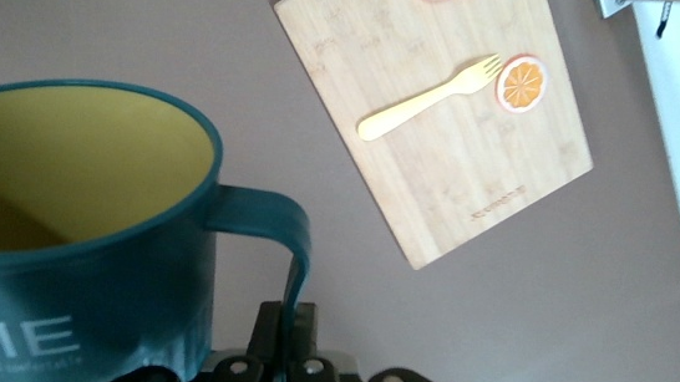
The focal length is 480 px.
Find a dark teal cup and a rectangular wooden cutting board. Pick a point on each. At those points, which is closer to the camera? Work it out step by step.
Dark teal cup: pixel (71, 202), depth ~ 18.5 cm
Rectangular wooden cutting board: pixel (467, 162), depth ~ 51.5 cm
Compare the depths: 18.5 < 51.5
Answer: dark teal cup
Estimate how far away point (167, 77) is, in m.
0.437
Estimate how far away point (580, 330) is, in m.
0.671
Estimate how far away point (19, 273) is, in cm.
9.3
